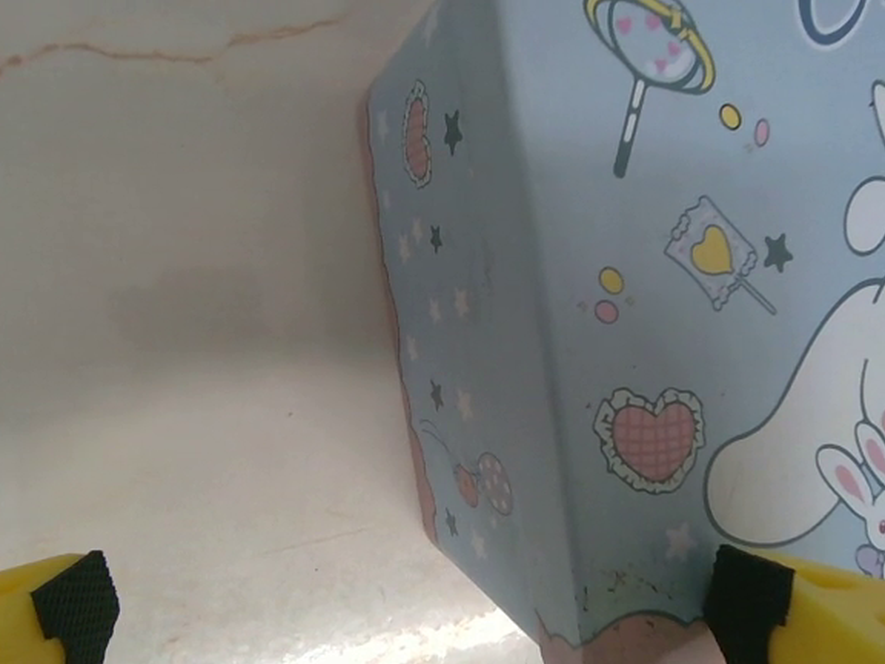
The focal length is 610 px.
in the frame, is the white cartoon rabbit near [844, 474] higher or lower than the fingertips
higher

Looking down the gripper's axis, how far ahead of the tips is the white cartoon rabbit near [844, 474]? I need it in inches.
0.5

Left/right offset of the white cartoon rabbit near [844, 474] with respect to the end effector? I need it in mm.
right by 72

